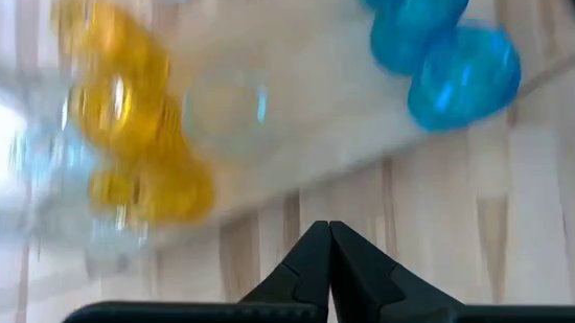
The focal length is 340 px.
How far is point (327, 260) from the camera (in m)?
0.077
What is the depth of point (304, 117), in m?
0.326
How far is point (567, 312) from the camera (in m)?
0.035
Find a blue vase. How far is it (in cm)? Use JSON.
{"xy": [464, 86], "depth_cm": 23.0}
